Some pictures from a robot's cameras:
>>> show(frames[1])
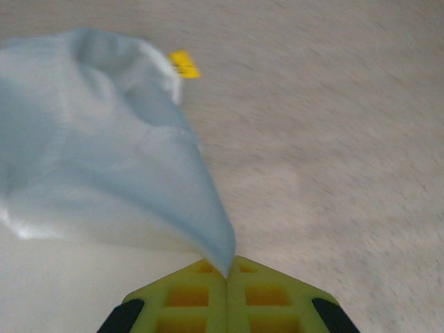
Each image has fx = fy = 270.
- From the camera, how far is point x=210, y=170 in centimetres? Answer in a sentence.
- The depth is 30.5 cm.
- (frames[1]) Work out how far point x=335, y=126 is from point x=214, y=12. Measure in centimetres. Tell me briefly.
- About 21.7 cm, straight-line.
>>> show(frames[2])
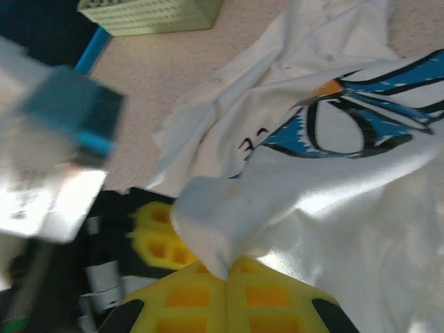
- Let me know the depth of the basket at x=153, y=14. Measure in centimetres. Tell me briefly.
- Depth: 46.7 cm.
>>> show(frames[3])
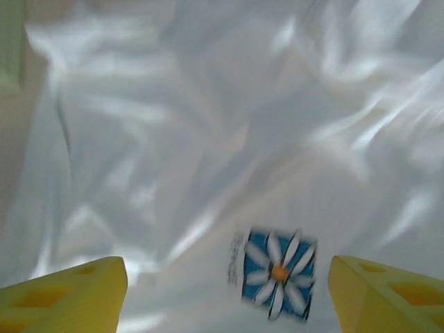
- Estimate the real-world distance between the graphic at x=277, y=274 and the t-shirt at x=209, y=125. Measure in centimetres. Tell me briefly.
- About 18.1 cm.
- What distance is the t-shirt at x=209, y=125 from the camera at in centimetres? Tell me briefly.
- 32.4 cm from the camera.
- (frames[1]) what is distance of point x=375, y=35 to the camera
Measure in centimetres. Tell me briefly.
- About 35.4 cm from the camera.
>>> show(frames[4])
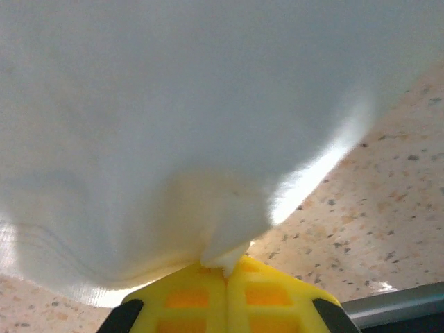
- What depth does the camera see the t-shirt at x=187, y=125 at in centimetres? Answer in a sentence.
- The depth is 7.4 cm.
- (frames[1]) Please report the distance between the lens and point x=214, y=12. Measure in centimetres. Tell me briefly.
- Depth: 35.7 cm.
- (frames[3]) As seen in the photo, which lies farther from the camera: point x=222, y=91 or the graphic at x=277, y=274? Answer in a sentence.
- It's point x=222, y=91.
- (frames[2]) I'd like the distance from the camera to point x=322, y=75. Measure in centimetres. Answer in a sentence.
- I'd estimate 32.6 cm.
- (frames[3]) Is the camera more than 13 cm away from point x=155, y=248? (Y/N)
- Y
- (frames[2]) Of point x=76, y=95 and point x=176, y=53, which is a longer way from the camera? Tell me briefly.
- Point x=176, y=53.
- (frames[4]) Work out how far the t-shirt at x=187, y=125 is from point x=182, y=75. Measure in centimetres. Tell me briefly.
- 1.3 cm or so.
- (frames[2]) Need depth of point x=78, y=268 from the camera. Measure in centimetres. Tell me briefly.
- Close to 10.3 cm.
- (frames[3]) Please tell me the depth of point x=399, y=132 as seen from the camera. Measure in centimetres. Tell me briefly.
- Estimated at 25.8 cm.
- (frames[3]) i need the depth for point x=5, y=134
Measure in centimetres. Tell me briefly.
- Somewhere near 43.9 cm.
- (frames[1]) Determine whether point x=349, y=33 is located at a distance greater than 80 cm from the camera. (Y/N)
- N
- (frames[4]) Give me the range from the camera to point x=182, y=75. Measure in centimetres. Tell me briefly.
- Approximately 7.0 cm.
